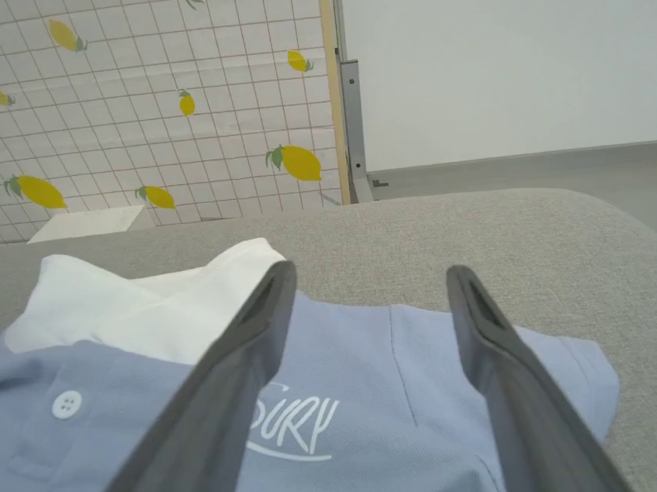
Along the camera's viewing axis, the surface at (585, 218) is 337 millimeters out.
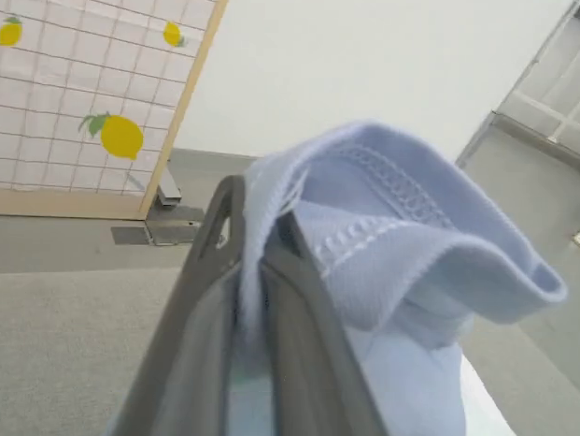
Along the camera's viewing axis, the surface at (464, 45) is 1271 millimeters out.
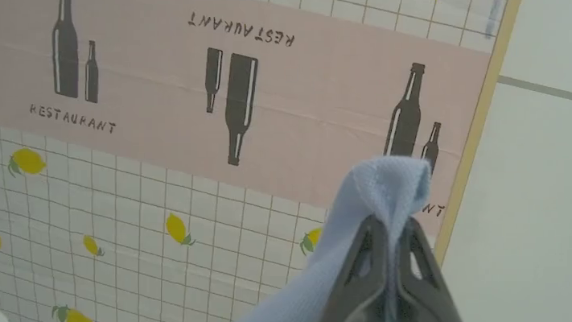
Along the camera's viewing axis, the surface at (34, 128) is 808 millimeters out.
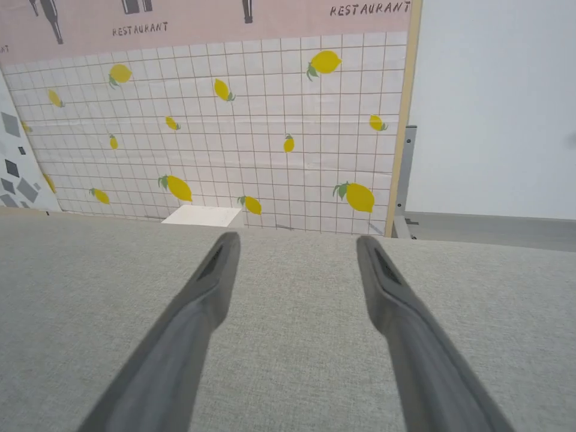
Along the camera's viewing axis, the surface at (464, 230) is 959 millimeters out.
